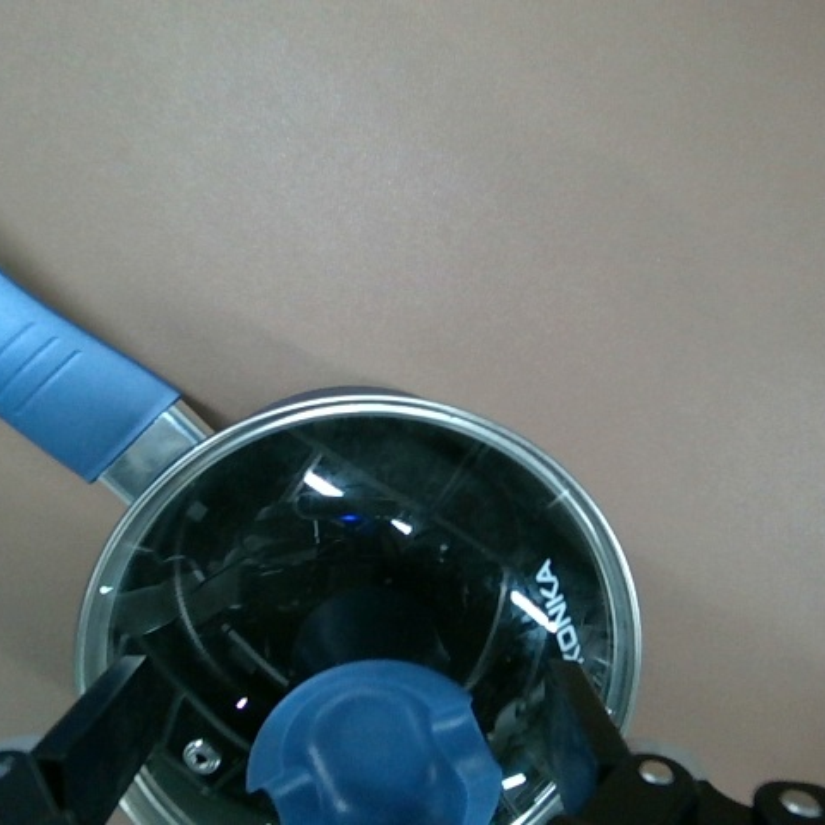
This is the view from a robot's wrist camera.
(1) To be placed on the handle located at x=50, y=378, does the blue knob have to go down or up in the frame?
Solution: Up
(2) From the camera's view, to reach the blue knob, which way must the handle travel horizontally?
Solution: Right
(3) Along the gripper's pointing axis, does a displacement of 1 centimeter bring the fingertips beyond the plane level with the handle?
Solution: No
